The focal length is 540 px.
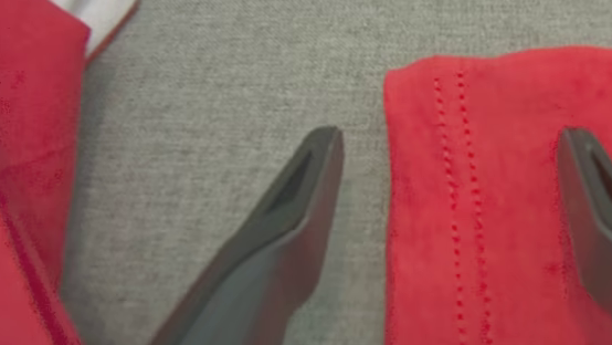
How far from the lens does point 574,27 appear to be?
123mm

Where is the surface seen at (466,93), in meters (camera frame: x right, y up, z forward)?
(0.035, 0.017, 0.114)

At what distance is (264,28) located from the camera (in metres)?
0.146

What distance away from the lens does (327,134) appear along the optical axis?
10.6 centimetres

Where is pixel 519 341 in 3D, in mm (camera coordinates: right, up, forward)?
(36, -29, 90)

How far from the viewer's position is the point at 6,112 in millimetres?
115

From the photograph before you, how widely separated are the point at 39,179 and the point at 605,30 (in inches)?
5.04

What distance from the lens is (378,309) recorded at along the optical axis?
0.100 meters

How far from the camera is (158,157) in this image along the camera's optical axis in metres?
0.130

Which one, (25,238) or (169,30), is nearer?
(25,238)

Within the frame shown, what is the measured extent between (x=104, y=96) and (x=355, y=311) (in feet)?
0.276

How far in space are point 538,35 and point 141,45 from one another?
10.3 cm

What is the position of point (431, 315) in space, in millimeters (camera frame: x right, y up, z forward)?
(22, -25, 95)

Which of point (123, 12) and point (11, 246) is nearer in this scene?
point (11, 246)

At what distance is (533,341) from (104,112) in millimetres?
109

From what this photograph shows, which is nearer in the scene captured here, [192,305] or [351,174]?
[192,305]

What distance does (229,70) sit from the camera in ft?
0.461

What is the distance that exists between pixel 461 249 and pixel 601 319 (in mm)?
27

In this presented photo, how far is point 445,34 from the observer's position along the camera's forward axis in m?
0.131

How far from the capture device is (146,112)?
0.453 ft

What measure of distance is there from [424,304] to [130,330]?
0.053 m
